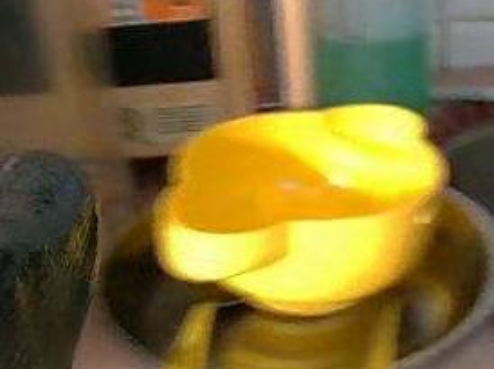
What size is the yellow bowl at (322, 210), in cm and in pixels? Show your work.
True size: about 10.6 cm
Opposite edges: (153, 228), (438, 199)
Size in the image = sqrt((438 - 153)^2 + (228 - 199)^2) = 286 px
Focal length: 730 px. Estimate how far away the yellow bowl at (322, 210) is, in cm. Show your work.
Depth = focal length * true size / size in the image = 730 * 10.6 / 286 = 27.1 cm
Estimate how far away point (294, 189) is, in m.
0.34
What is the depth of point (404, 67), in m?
0.38
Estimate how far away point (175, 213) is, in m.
0.27
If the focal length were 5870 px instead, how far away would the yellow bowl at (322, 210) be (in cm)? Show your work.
Depth = focal length * true size / size in the image = 5870 * 10.6 / 286 = 217.6 cm
